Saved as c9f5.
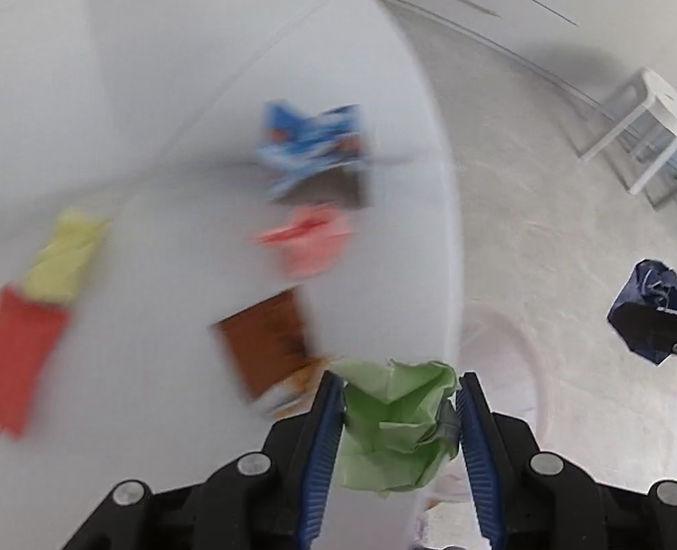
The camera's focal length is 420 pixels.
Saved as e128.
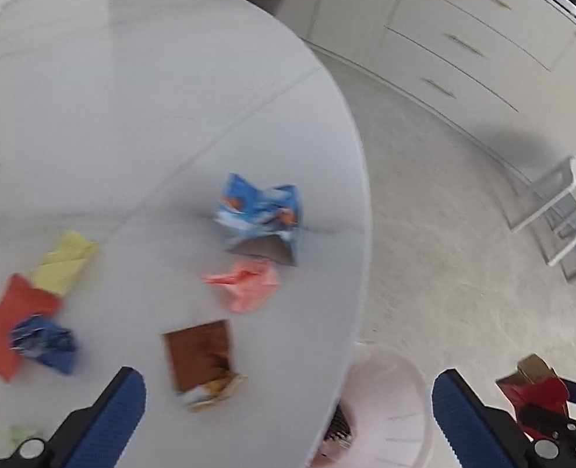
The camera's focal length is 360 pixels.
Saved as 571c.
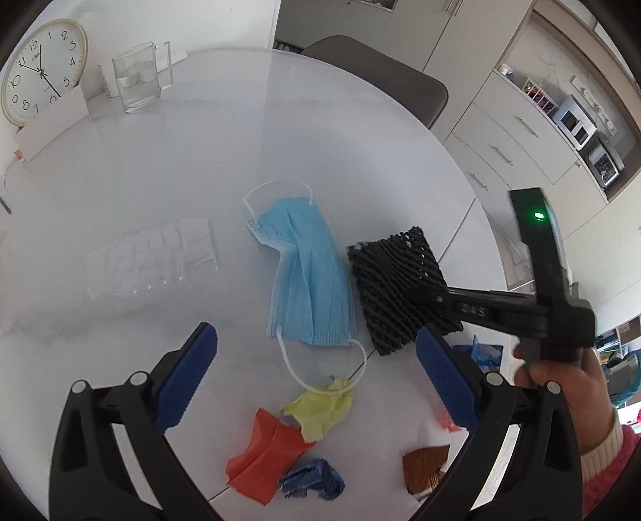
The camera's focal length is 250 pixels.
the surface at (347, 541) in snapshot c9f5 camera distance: 6.7 inches
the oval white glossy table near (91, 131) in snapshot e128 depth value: 12.6 inches
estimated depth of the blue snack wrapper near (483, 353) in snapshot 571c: 7.9 inches
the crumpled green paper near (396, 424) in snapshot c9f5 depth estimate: 4.2 inches
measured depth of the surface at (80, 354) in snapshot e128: 8.4 inches
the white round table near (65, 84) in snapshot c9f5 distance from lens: 10.2 inches
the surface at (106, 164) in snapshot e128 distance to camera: 11.9 inches
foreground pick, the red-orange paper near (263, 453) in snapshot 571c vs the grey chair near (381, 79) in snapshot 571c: the red-orange paper
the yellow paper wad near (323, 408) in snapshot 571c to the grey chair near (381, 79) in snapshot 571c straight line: 27.5 inches
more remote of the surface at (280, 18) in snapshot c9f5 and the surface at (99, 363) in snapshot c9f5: the surface at (280, 18) in snapshot c9f5
